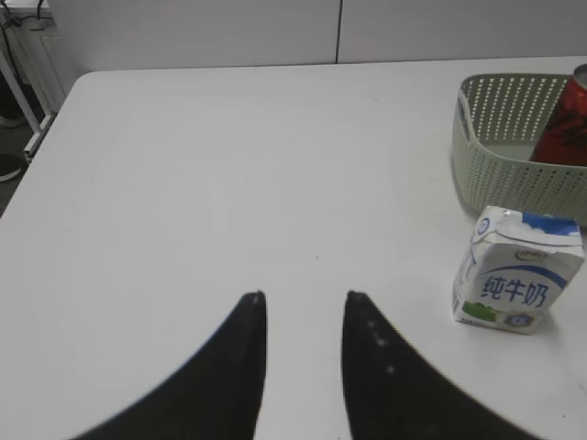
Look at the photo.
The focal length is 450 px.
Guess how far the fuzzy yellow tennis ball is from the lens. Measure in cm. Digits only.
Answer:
Can't see any fuzzy yellow tennis ball
